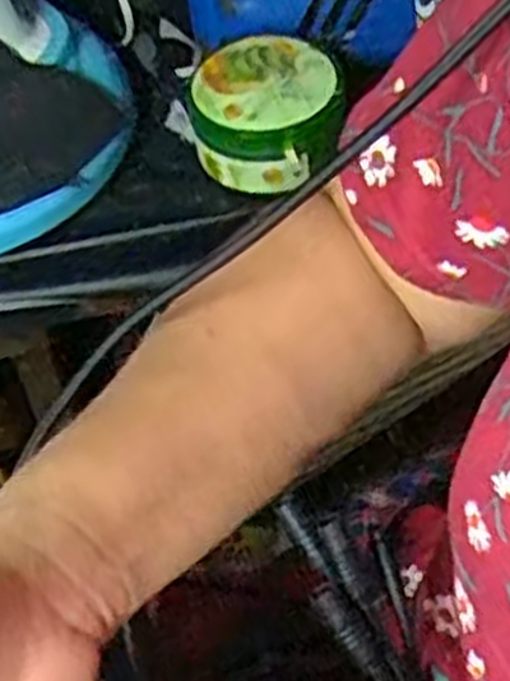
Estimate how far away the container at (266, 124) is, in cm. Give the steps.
Endpoints: (266, 34), (266, 195)
True size ≈ 10.7 cm
Size in pixels = 195 − 34 = 161 px
Focal length ≈ 1020 px
Depth = focal length × true size / size in pixels = 1020 × 10.7 / 161 = 67.8 cm
